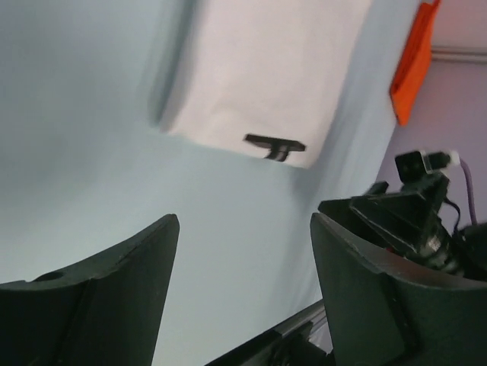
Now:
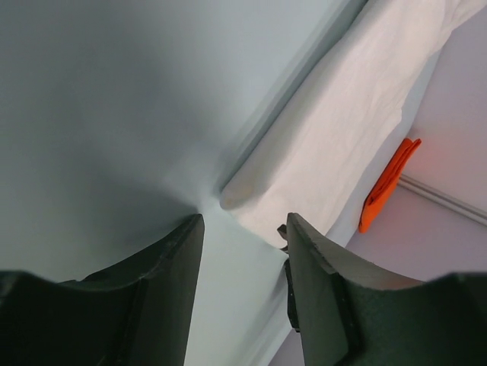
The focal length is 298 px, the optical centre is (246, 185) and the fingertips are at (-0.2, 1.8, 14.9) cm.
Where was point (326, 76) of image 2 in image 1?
out of view
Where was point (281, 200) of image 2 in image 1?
[230, 111]
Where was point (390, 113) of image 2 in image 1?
out of view
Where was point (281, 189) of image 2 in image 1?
[223, 101]
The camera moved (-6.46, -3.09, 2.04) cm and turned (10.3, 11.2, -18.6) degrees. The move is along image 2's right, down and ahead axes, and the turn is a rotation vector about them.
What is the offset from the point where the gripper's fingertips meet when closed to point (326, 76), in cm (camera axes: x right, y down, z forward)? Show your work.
Same point in image 1: out of view, so can't triangulate
Depth by eye ~ 15.9 cm
Right of the camera = (x - centre x) * depth / focal length = (326 - 246) * 15.9 / 298 = 4.3 cm
Down from the camera = (y - centre y) * depth / focal length = (76 - 185) * 15.9 / 298 = -5.8 cm
From the fingertips = (right, down, depth) - fingertips = (4.3, -5.8, 15.9) - (-0.2, 1.8, 14.9) = (4.5, -7.6, 1.0) cm
Is that point where the fingertips would close? no
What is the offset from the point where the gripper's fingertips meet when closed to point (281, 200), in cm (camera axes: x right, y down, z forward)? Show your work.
Same point in image 1: (230, 111)
Lens distortion: small
Corrected for the turn = (230, 111) rotated by (-10.3, -11.2, 18.6) degrees = (188, 154)
Parallax in x = 188 - 281 = -93 px
Pixels from centre = 188 - 246 = -58 px
Depth = (focal length * move right - pixels from centre * move ahead) / parallax = (298 * (-6.46) - (-58) * 2.04) / (-93) = (-1925.08 - (-118.32)) / (-93) = -1806.76 / (-93) = 19.4 cm
Right of the camera = (x - centre x) * depth / focal length = (281 - 246) * 19.4 / 298 = 2.3 cm
Down from the camera = (y - centre y) * depth / focal length = (200 - 185) * 19.4 / 298 = 1.0 cm
From the fingertips = (right, down, depth) - fingertips = (2.3, 1.0, 19.4) - (-0.2, 1.8, 14.9) = (2.5, -0.8, 4.5) cm
Is that point where the fingertips would close? no
